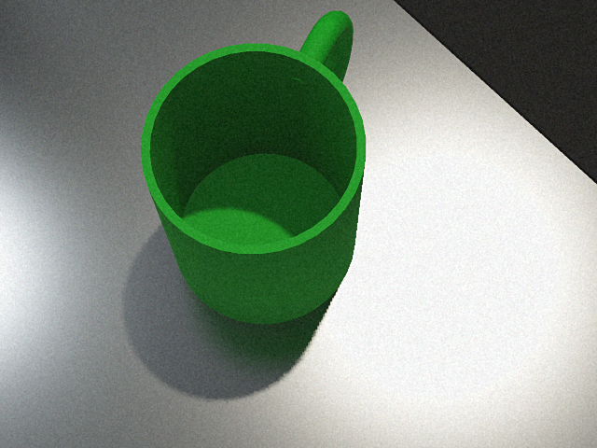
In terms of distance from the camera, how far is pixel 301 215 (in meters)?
0.49

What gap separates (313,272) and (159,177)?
0.208ft

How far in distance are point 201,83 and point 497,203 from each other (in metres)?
0.14

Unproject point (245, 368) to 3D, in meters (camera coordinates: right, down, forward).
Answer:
(-0.021, 0.057, 0.476)

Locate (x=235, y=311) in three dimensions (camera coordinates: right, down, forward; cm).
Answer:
(-2.4, 3.4, 46.6)

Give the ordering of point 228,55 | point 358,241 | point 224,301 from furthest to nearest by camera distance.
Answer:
point 358,241
point 224,301
point 228,55

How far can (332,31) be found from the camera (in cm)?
42.5

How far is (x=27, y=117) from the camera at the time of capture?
0.51 meters

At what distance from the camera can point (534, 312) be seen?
482 mm

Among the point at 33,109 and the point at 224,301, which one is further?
the point at 33,109

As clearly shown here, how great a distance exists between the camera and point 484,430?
1.534 feet

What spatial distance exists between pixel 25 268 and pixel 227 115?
0.11m

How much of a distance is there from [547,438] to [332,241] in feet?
0.42

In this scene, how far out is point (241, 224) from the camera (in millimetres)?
489

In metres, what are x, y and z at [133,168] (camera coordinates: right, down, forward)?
(-0.068, -0.023, 0.502)

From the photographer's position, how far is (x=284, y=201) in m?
0.49

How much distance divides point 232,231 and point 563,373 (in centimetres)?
14.2

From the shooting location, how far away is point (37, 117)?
0.51 metres

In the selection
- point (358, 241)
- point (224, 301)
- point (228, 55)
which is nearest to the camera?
point (228, 55)

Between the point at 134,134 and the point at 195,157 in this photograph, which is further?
the point at 134,134

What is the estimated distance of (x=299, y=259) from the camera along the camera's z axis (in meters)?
0.40

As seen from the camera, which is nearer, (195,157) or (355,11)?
(195,157)

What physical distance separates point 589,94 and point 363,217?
29.37 inches
